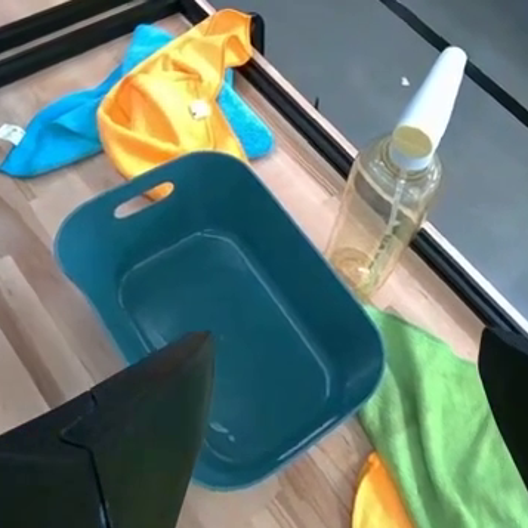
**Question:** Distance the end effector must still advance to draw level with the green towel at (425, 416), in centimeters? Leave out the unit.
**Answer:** 29.6

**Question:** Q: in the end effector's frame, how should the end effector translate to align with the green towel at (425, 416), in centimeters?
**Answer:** 10.4 to the right and 24.8 down

